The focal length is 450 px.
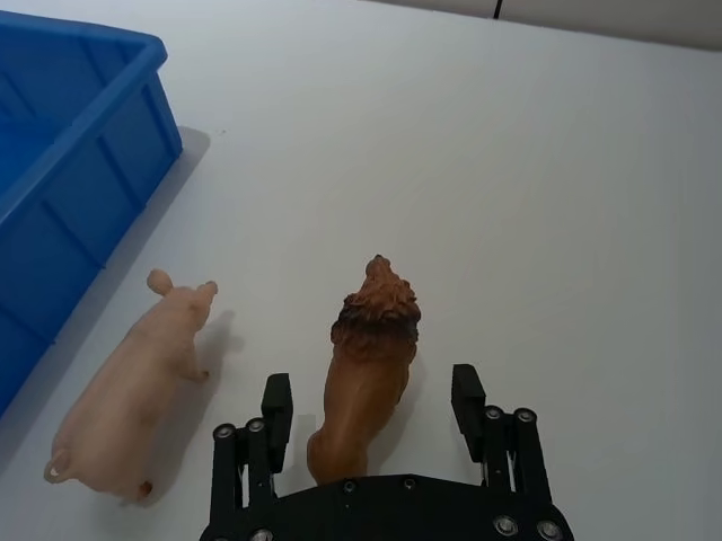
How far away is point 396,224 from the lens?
270mm

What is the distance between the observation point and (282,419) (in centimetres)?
15.0

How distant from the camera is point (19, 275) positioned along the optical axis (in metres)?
0.19

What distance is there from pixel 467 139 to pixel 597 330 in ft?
0.52

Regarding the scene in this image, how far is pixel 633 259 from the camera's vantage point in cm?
25.5

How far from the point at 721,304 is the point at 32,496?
34.4 centimetres

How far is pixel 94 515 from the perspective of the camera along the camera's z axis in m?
0.18

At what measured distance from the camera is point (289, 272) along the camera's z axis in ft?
0.82

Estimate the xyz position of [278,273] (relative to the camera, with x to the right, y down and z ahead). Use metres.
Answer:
(-0.045, 0.001, 0.249)

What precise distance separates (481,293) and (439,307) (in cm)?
2.5

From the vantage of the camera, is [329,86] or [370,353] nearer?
[370,353]

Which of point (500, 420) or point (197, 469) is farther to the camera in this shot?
point (197, 469)

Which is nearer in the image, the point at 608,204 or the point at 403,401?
the point at 403,401

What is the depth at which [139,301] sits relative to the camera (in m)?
0.24

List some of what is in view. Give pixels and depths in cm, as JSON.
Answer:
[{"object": "pink doll", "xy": [131, 389], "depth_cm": 16.1}, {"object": "box", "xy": [68, 169], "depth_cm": 20.2}, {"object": "worktop", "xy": [508, 169], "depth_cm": 29.7}, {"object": "reddish-brown doll", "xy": [367, 383], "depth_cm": 15.5}]

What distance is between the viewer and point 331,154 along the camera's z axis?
0.30 meters

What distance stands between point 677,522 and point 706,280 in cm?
13.5

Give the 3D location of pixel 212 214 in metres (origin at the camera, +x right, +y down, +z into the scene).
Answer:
(-0.090, -0.035, 0.273)
